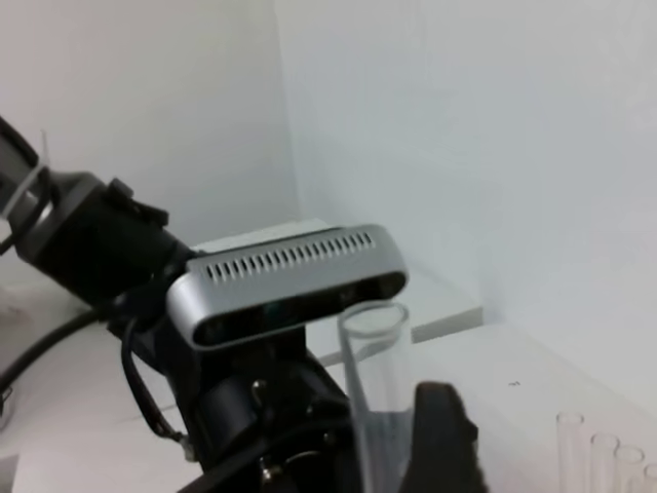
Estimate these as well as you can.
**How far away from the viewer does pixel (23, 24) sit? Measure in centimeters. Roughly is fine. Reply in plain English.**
The camera is 116 centimetres from pixel (23, 24).

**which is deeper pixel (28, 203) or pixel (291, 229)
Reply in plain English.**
I think pixel (291, 229).

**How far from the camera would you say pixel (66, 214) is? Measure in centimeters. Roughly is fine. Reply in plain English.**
30 centimetres from the camera.

